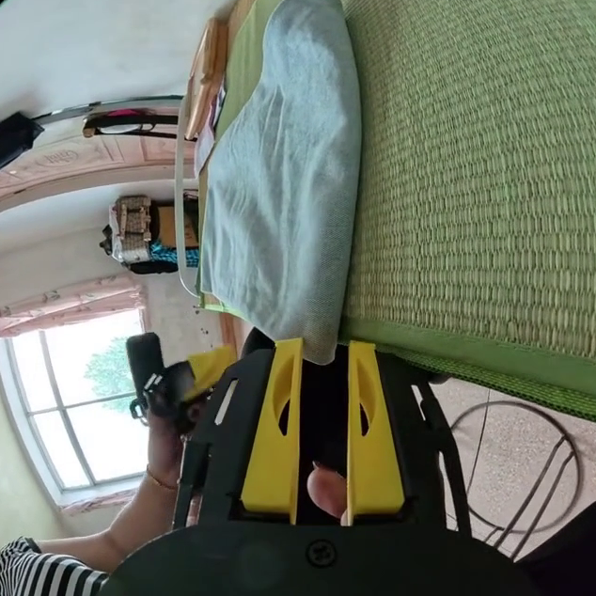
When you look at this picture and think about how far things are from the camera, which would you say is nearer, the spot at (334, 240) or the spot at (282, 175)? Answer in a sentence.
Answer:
Between the spot at (334, 240) and the spot at (282, 175), the lens is nearest to the spot at (334, 240).
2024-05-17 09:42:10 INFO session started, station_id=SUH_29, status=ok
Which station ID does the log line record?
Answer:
The log line records the station ID SUH_29.
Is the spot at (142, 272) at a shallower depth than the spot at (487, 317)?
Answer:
No
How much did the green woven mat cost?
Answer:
I can't tell what the mat cost from a photo.
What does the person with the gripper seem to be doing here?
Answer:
They seem to be using the gripper to handle the light blue cloth on the green woven surface.
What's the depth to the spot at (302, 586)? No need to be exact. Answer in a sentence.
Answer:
In this image, the depth of the spot at (302, 586) is roughly 3 centimetres.
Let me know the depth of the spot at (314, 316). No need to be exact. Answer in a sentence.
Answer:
The spot at (314, 316) lies at roughly 27 centimetres from the camera.
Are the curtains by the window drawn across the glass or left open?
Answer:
Left open
